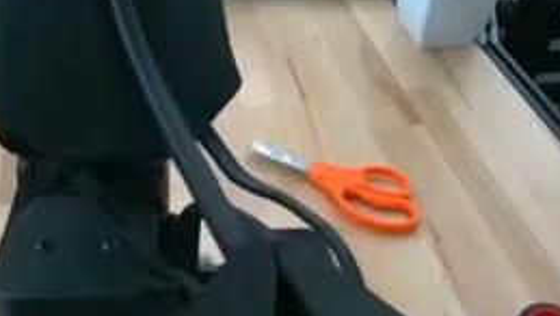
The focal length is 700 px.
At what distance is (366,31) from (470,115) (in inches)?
5.53

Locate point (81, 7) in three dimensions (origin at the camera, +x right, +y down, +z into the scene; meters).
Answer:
(-0.050, -0.037, 0.169)

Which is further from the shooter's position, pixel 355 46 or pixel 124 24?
pixel 355 46

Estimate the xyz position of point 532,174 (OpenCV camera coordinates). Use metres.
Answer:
(0.177, 0.011, 0.515)

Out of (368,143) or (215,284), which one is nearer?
(215,284)

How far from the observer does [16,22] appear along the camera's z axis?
165mm

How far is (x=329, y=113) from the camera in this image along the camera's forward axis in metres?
0.55

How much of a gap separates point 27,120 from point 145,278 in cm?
5.7

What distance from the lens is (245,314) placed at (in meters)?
0.08

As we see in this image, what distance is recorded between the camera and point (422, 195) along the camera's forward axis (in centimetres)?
48.3

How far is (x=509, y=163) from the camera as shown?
0.52 m

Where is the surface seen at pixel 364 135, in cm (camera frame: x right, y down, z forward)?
(6.1, -1.7, 53.1)

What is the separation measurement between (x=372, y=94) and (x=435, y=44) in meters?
0.10

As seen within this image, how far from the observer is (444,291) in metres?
0.42

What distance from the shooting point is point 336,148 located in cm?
51.3

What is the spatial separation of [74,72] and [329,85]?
1.366ft

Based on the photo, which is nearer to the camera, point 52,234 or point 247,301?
point 247,301

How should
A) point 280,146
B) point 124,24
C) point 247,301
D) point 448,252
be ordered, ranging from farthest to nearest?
point 280,146, point 448,252, point 124,24, point 247,301

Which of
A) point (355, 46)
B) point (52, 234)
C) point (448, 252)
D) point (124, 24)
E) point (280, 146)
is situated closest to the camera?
point (124, 24)

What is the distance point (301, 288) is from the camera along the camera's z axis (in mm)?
88

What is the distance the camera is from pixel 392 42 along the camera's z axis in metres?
0.64

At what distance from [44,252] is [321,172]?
297 millimetres

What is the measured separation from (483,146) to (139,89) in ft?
1.34
